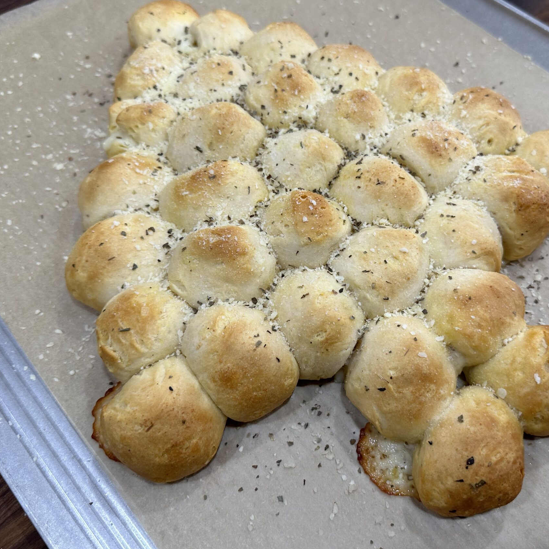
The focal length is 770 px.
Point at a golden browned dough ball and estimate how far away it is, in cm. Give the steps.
Pixel: (160, 422)
Edge pixels: (93, 419), (225, 425)
Span in pixels = √((225 - 93)² + (425 - 419)²) = 132 px
Physical span ≈ 5.8 cm
Distance = focal length × physical span / span in pixels = 770 × 5.8 / 132 = 33.8 cm
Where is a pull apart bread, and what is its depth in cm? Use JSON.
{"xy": [323, 258], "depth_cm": 36.4}
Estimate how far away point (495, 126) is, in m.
0.407
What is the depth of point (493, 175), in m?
0.388
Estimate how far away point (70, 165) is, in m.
0.448
